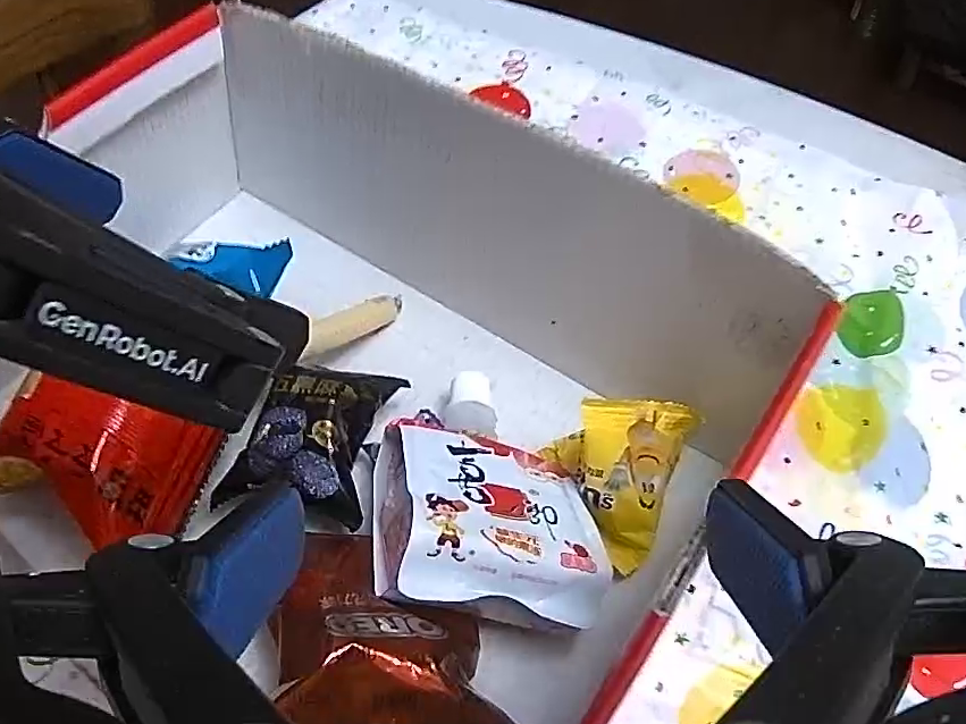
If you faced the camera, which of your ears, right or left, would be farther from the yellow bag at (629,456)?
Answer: right
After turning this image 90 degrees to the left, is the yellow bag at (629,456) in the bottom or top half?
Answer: top
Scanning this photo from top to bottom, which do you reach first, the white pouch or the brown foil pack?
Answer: the white pouch
